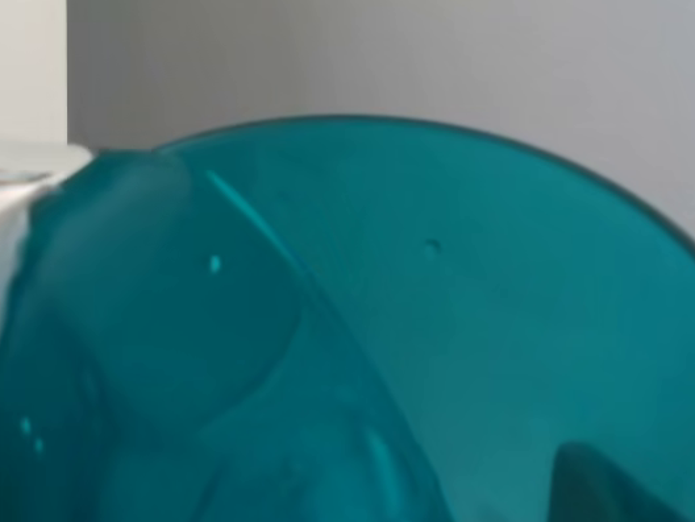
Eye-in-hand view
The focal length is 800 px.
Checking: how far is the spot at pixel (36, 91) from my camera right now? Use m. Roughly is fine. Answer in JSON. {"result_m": 0.24}
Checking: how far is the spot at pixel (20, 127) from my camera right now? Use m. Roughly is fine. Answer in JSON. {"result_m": 0.23}
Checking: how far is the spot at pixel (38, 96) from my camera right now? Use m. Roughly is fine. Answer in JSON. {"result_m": 0.24}
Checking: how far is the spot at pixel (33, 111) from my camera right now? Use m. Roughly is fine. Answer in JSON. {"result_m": 0.24}
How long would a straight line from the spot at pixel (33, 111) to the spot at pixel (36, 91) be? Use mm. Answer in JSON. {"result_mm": 6}
